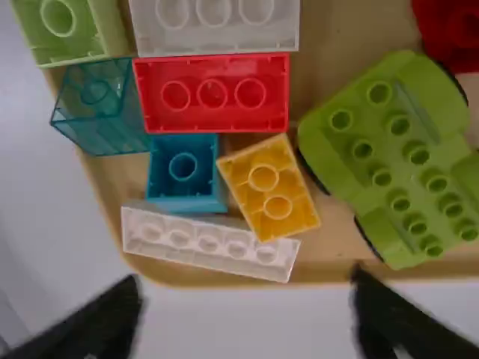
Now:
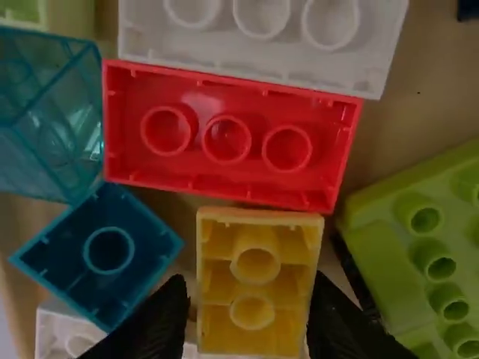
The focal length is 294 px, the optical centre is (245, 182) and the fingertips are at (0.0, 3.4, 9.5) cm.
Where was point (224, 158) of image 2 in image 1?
[213, 106]
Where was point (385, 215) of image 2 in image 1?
[317, 124]
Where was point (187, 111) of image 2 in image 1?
[185, 81]
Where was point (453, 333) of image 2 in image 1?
[389, 196]
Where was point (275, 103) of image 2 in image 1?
[236, 66]
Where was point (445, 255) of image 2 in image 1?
[362, 141]
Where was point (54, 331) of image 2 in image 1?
[130, 225]
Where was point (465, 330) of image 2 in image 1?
[394, 192]
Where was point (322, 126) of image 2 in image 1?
[270, 75]
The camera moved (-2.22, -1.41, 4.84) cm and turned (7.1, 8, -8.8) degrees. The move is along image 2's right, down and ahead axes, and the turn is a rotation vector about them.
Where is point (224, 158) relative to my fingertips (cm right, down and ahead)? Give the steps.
Match in image 1: (213, 106)
Lens distortion: small
With the camera's turn undone = (213, 106) rotated by (-7.1, -8, 8.8) degrees = (181, 135)
Parallax in x = 181 - 224 = -43 px
Pixels from centre = 181 - 245 = -64 px
Depth = (focal length * move right - pixels from centre * move ahead) / parallax = (294 * (-2.22) - (-64) * 4.84) / (-43) = (-652.68 - (-309.76)) / (-43) = -342.92 / (-43) = 8.0 cm
Right of the camera = (x - centre x) * depth / focal length = (224 - 245) * 8.0 / 294 = -0.6 cm
Down from the camera = (y - centre y) * depth / focal length = (158 - 182) * 8.0 / 294 = -0.7 cm
Offset = (right, down, depth) - fingertips = (-0.6, -0.7, 8.0) - (0.0, 3.4, 9.5) = (-0.6, -4.1, -1.5) cm
Between the fingers? no
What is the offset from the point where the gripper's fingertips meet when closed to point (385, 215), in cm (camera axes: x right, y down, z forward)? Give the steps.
Match in image 1: (317, 124)
Lens distortion: small
With the camera's turn undone = (317, 124) rotated by (-7.1, -8, 8.8) degrees = (279, 170)
Parallax in x = 279 - 385 = -106 px
Pixels from centre = 279 - 245 = 34 px
Depth = (focal length * move right - pixels from centre * move ahead) / parallax = (294 * (-2.22) - 34 * 4.84) / (-106) = (-652.68 - 164.56) / (-106) = -817.24 / (-106) = 7.7 cm
Right of the camera = (x - centre x) * depth / focal length = (385 - 245) * 7.7 / 294 = 3.7 cm
Down from the camera = (y - centre y) * depth / focal length = (215 - 182) * 7.7 / 294 = 0.9 cm
Offset = (right, down, depth) - fingertips = (3.7, 0.9, 7.7) - (0.0, 3.4, 9.5) = (3.7, -2.5, -1.8) cm
Between the fingers? no
